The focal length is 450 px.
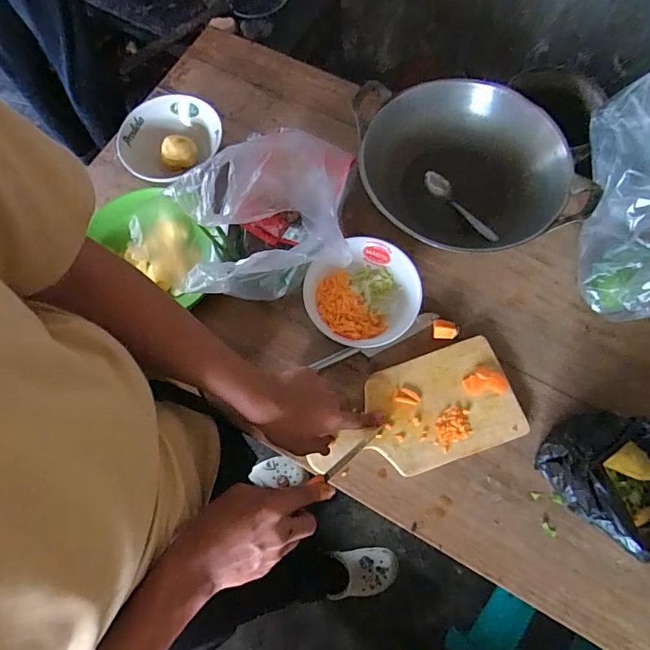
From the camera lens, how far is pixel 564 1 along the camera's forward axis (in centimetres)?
124.8

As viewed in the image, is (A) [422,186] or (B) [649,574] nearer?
(B) [649,574]

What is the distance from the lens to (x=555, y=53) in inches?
53.19

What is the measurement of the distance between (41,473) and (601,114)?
2.112ft

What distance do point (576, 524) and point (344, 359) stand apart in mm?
357

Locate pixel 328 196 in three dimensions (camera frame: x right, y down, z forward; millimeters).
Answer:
(4, -167, 582)

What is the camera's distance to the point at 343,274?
659 mm

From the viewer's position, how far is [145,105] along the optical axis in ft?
2.380

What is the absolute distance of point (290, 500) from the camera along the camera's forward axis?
1.517ft

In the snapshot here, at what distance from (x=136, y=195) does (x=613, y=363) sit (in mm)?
727

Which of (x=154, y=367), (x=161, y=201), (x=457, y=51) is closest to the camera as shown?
(x=154, y=367)

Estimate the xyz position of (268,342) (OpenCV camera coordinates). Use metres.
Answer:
(-0.081, 0.026, 0.648)

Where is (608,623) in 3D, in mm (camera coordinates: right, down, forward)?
(333, 350, 525)

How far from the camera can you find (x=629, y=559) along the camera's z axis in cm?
54.4

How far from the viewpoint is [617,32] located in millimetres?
1235

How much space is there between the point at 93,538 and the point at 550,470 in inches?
20.86

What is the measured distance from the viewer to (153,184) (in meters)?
0.692

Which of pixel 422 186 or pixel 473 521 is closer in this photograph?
pixel 473 521

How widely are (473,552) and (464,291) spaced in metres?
0.349

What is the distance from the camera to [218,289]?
0.515 m

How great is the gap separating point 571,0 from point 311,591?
1.745 metres

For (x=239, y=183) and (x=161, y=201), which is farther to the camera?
(x=161, y=201)

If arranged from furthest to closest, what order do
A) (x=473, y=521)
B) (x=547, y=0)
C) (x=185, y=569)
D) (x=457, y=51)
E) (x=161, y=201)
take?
(x=457, y=51), (x=547, y=0), (x=161, y=201), (x=473, y=521), (x=185, y=569)
